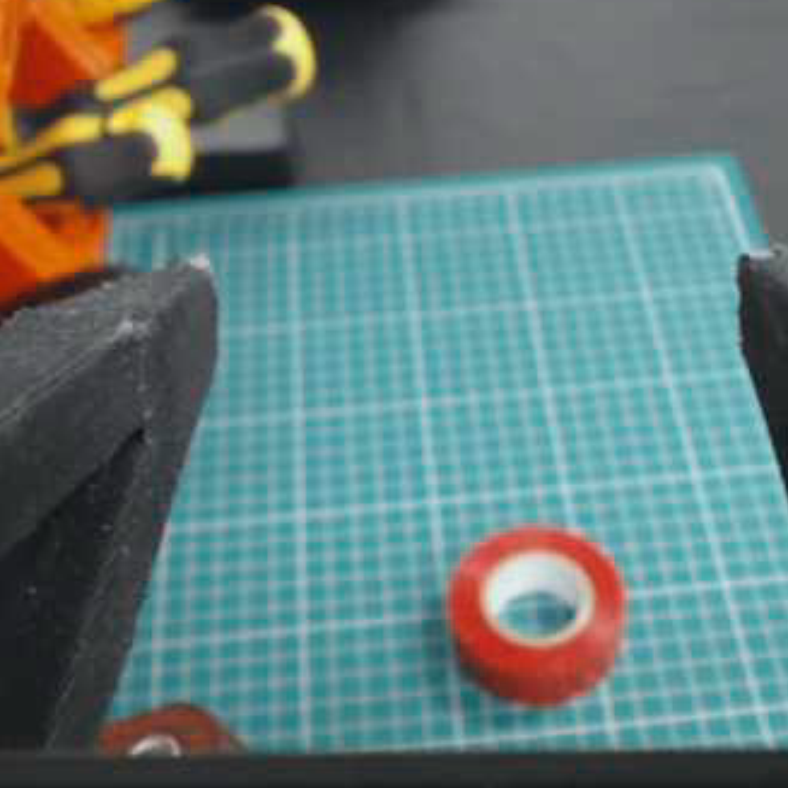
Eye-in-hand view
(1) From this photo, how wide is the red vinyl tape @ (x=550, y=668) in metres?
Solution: 0.059 meters
